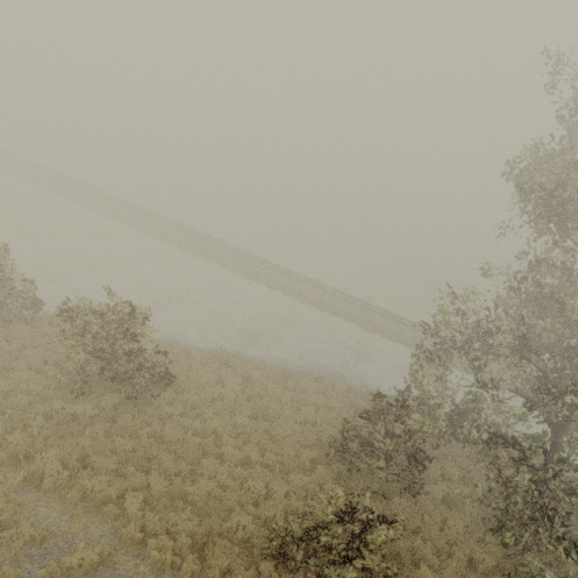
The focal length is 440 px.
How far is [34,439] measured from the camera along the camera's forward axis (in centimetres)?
1047

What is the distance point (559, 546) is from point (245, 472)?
816 cm

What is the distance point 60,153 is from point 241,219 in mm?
26822

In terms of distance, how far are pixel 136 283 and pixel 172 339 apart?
7.24 m

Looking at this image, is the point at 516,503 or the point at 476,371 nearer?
the point at 516,503

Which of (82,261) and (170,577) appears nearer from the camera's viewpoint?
(170,577)

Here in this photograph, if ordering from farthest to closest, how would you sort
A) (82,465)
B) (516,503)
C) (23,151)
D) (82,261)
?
(23,151) > (82,261) > (82,465) > (516,503)

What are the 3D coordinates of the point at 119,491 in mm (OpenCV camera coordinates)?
(-3952, 4799, 10218)

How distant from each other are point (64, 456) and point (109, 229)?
90.3 ft

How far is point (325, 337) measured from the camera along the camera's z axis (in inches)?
1059

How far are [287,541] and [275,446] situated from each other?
3.99 m

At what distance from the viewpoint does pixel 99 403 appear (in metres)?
13.1

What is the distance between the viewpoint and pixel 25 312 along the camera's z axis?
699 inches

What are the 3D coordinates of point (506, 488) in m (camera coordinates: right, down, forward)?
(5.48, 5.05, 10.19)

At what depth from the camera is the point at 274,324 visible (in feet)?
86.1

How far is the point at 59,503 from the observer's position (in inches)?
377

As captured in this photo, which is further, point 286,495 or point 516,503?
point 286,495

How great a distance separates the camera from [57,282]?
72.3 feet

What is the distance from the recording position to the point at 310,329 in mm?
27499

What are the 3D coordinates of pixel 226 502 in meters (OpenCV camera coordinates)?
(-1.56, 5.48, 10.85)

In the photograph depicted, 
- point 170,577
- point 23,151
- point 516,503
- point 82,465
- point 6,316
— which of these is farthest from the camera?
point 23,151
